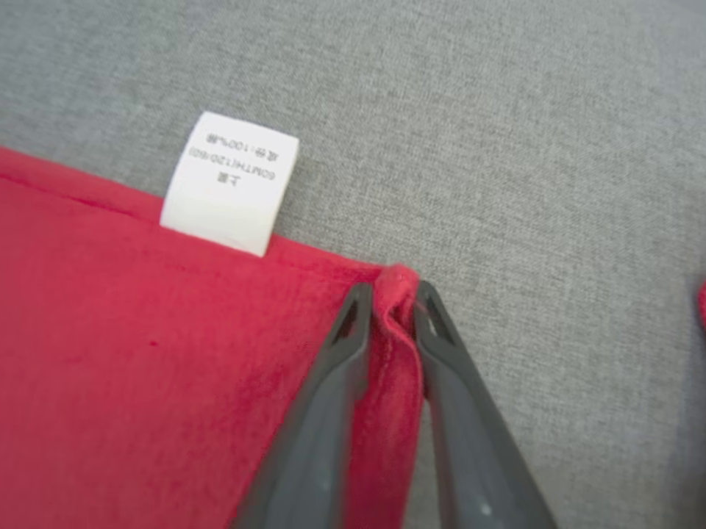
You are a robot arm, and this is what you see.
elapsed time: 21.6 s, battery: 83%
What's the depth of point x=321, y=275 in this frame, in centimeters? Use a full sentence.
Point x=321, y=275 is at a depth of 9.9 centimeters.
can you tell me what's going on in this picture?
a dark two-fingered gripper is pinching the corner of a piece of red fabric. the fabric has a small white tag with printed text sticking out of its edge, and it's all lying on a grey woven-looking surface. a bit of something red and something dark also show at the right edge.
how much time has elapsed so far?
21.6 seconds
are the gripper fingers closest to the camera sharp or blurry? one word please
blurry
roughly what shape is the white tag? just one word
rectangular
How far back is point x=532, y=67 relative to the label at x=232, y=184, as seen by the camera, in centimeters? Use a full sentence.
Point x=532, y=67 is more remote from the camera than the label at x=232, y=184 by 3.7 centimeters.
